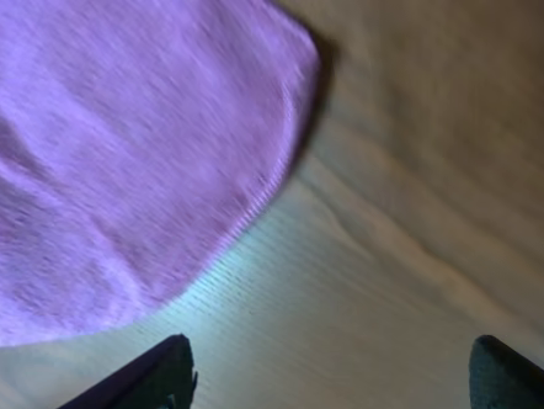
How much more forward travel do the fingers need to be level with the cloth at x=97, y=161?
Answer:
Along the tool axis, the cloth at x=97, y=161 sits beyond the tool tip by 128 millimetres.
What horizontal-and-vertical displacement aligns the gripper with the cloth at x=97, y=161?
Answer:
The lateral and vertical move bringing the gripper in line with the cloth at x=97, y=161 is 120 millimetres left and 12 millimetres up.
